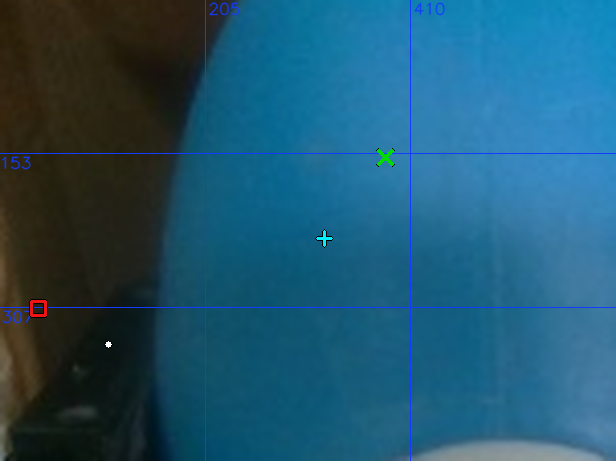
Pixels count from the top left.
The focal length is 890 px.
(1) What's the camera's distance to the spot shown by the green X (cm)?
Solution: I'd estimate 7.2 centimetres.
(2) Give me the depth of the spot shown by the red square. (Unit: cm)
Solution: Its depth is about 8.2 centimetres.
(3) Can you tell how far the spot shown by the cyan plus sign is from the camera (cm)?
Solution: 7.2 centimetres.
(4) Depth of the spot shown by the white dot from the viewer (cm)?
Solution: 8.4 centimetres or so.
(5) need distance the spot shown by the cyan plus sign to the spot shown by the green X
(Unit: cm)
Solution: Around 0.8 centimetres.
